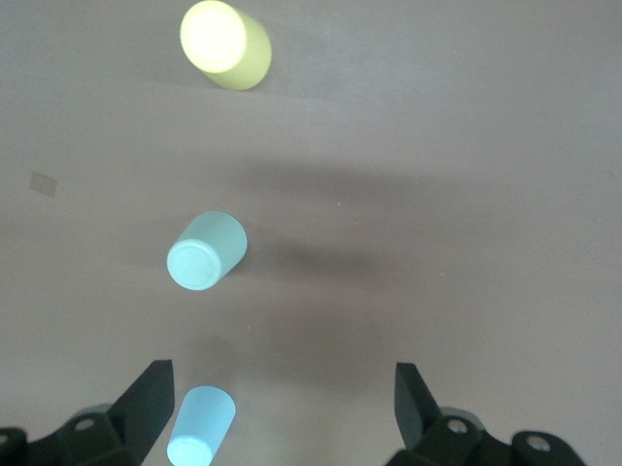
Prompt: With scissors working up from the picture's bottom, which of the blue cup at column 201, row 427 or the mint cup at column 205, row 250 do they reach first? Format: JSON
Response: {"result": "the blue cup"}

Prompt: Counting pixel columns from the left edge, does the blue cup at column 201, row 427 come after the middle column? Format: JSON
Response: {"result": "no"}

